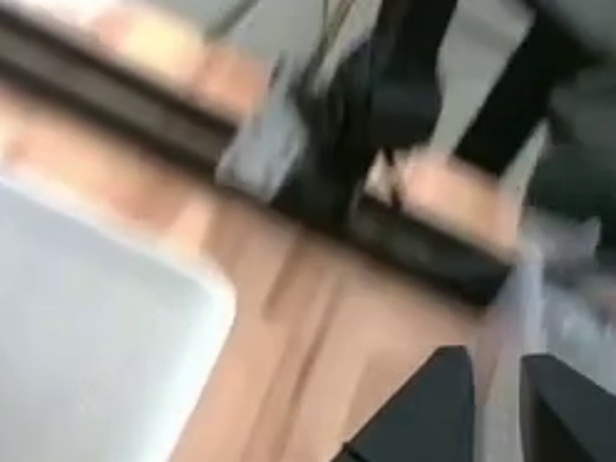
> Say whether the spot at pixel (199,73) is located less than 150 cm from the camera that shot this. Return a boolean.
True
> Out of the spot at pixel (70,425) and the spot at pixel (346,78), which one is the farther away?
The spot at pixel (346,78).
> How far back from the lens is the spot at pixel (202,3)? Answer in cm.
231.7 cm.
> Estimate the camera's range to the spot at pixel (602,43). Answer in cm.
80.8 cm.
